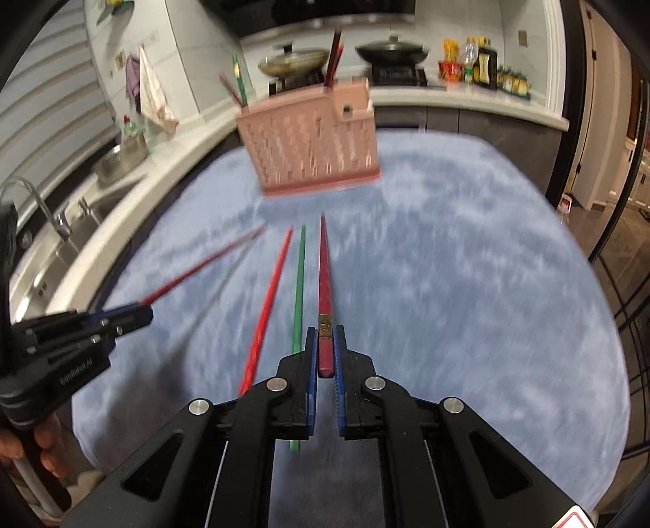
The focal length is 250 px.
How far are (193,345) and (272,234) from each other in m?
0.163

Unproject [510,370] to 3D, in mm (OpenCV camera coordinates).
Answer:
(144, 76, 148)

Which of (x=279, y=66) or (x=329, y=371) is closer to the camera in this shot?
(x=329, y=371)

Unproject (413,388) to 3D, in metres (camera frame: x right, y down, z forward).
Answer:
(0.063, 0.083, 0.162)

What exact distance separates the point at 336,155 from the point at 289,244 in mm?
144

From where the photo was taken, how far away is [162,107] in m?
0.647

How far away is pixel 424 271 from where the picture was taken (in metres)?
0.226

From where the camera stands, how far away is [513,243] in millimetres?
222

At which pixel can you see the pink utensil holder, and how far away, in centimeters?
(313,146), 30.9 centimeters

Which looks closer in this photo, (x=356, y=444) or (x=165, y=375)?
(x=356, y=444)

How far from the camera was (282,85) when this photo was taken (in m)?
0.871

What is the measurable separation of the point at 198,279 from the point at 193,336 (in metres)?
0.080

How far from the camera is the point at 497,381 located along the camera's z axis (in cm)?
14.6

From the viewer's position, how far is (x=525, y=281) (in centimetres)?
19.1

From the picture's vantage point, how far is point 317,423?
15.9 cm

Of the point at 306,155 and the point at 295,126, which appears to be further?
the point at 306,155

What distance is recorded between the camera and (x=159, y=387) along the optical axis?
19.2 cm

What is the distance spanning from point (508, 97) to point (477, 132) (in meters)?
0.326
